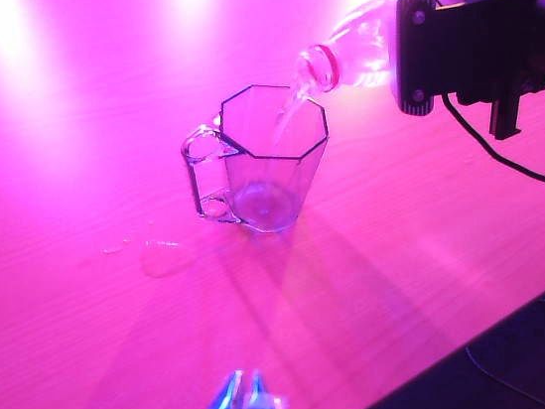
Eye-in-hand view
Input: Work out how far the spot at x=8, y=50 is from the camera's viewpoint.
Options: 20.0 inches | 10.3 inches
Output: 20.0 inches
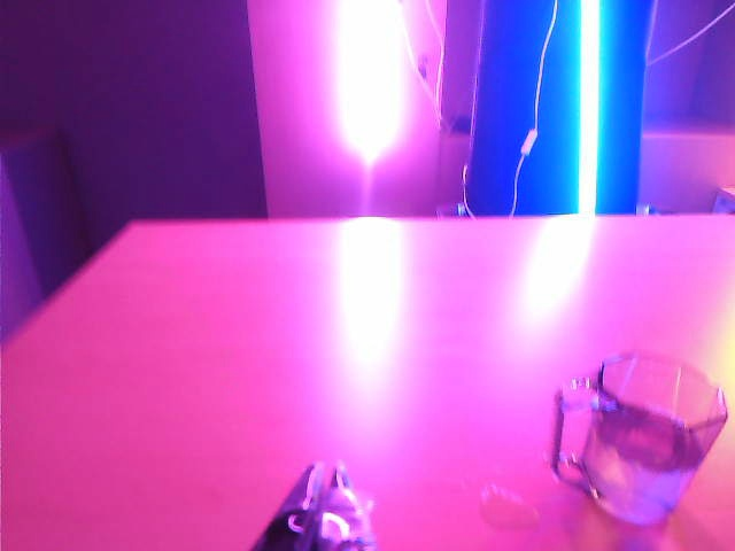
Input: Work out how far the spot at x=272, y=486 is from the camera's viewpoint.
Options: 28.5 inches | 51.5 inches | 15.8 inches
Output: 15.8 inches
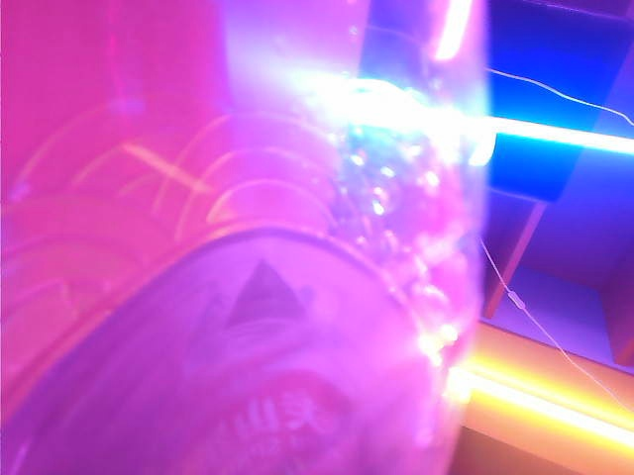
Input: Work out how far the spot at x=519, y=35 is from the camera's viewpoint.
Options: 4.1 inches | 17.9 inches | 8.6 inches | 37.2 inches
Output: 37.2 inches
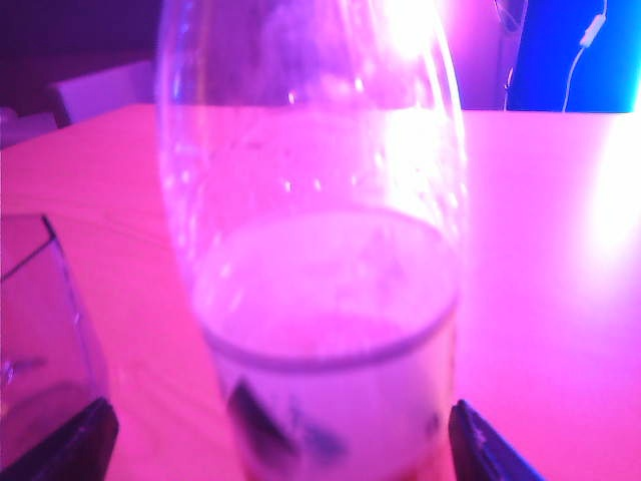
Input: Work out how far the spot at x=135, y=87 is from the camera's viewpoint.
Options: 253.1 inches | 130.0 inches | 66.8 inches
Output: 66.8 inches
